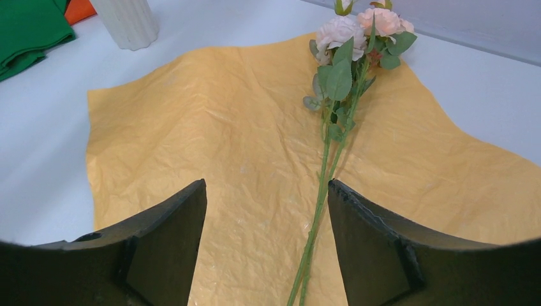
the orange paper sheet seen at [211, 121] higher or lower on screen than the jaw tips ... higher
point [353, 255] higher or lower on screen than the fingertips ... lower
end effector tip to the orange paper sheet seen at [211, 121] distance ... 268 millimetres
